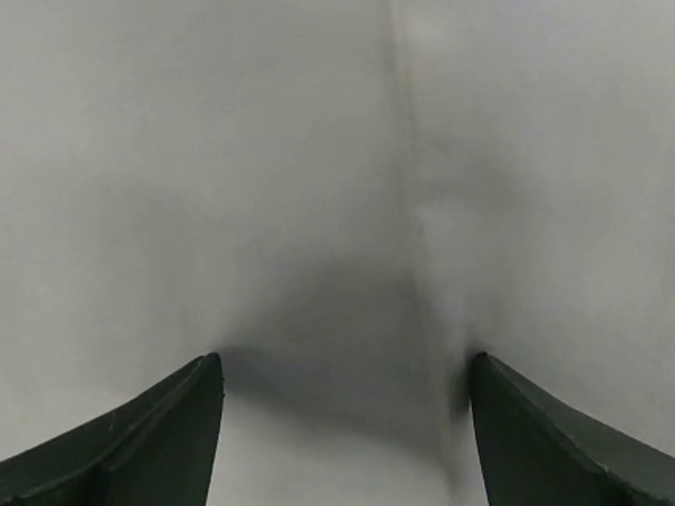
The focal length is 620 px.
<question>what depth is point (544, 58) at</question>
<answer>4.7 inches.</answer>
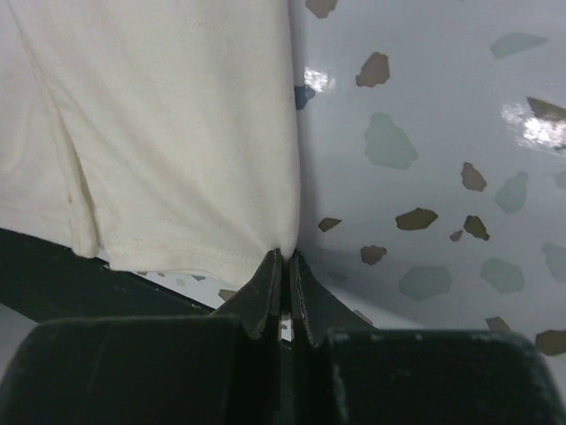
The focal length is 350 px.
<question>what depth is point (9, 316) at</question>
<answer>13.0 inches.</answer>
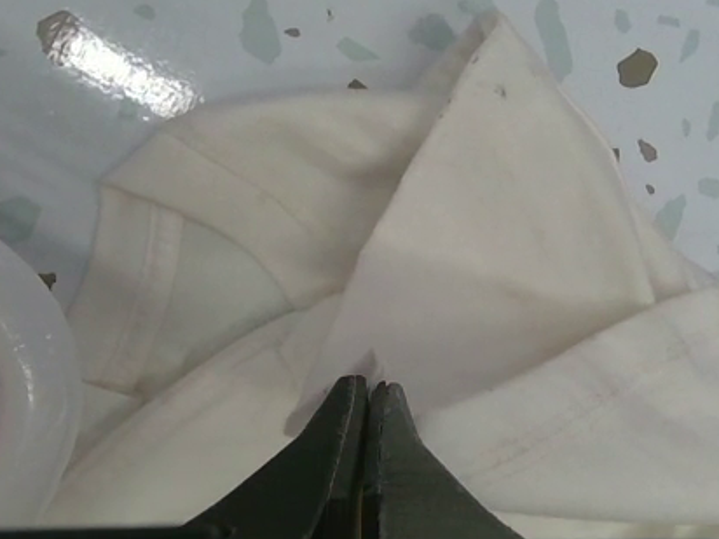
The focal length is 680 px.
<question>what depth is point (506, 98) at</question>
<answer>9.4 inches.</answer>
